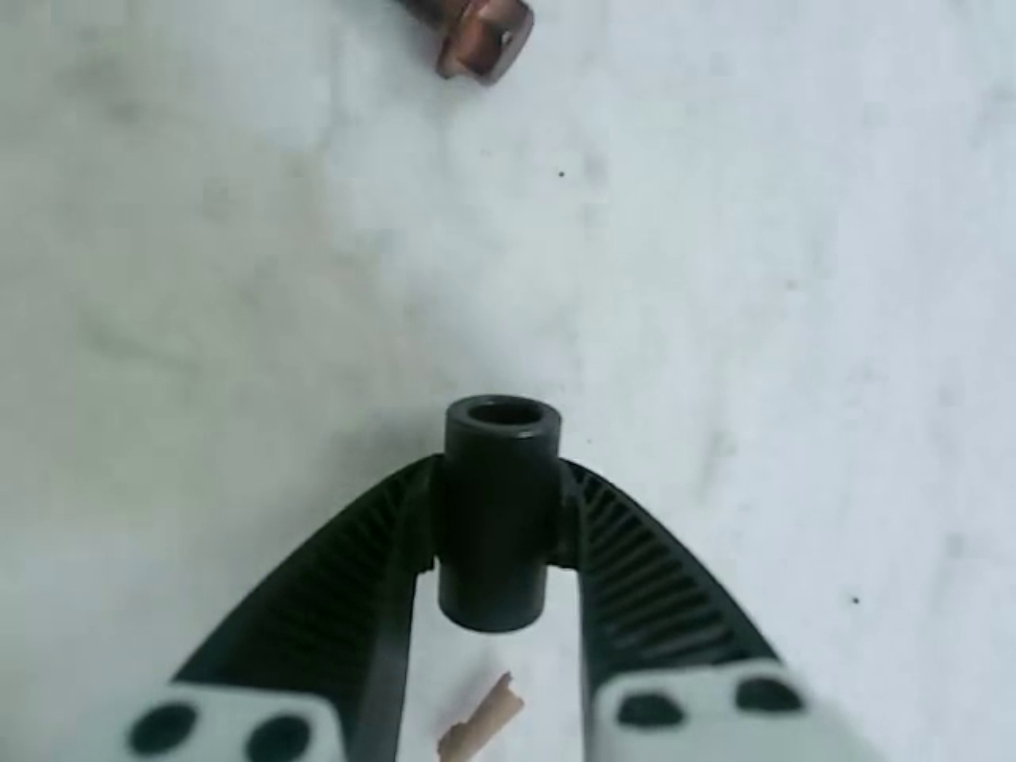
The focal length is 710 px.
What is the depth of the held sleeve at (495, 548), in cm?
12.0
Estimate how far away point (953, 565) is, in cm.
15.8
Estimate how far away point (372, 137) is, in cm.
13.6
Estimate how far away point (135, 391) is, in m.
0.131
